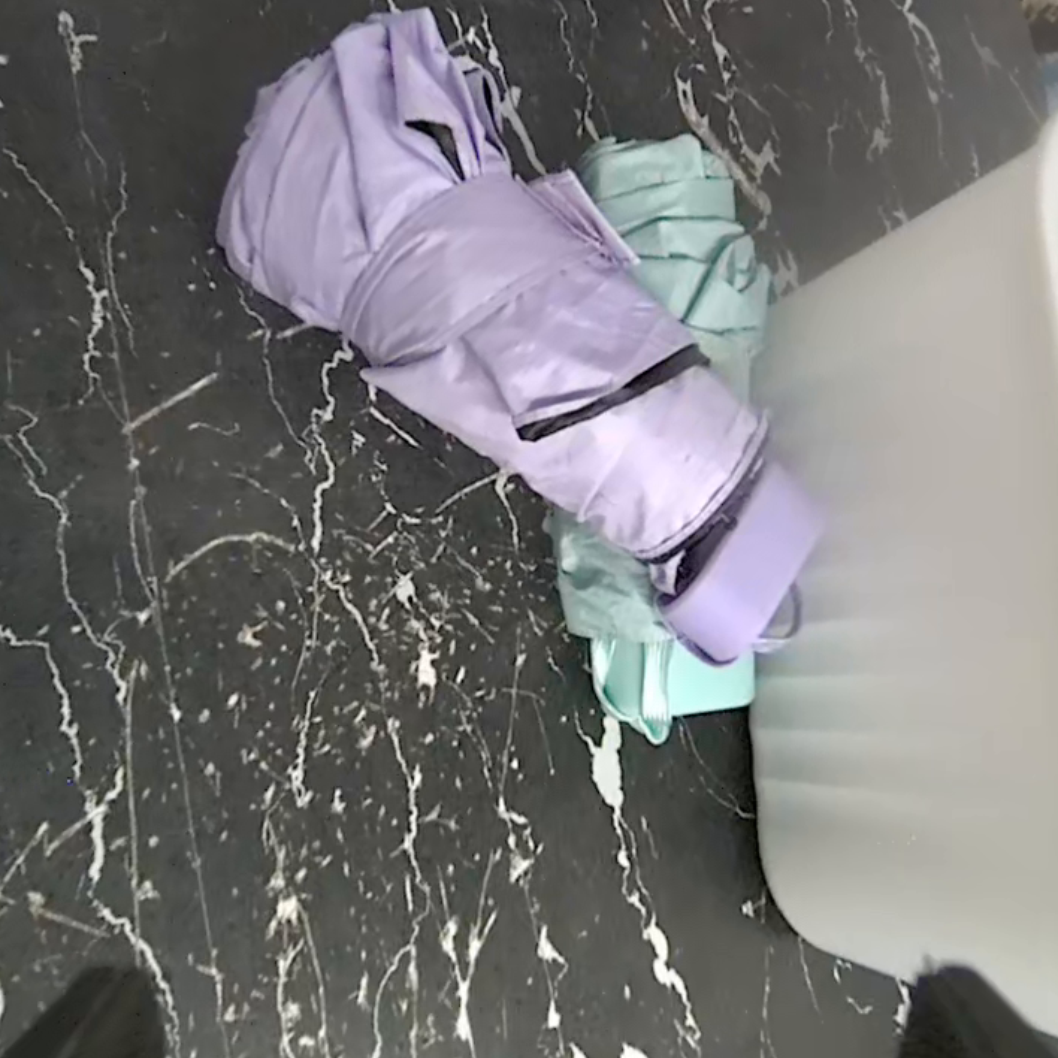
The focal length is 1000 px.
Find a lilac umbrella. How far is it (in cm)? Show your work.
Position in the image: (384, 229)
Edges: (279, 81), (764, 632)
Span in pixels = √((764 - 279)² + (632 - 81)²) = 734 px
Physical span ≈ 18.0 cm
Depth = focal length · physical span / span in pixels = 1000 · 18.0 / 734 = 24.5 cm
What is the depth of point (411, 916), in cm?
26.5
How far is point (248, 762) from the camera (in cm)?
25.0
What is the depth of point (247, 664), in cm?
25.5
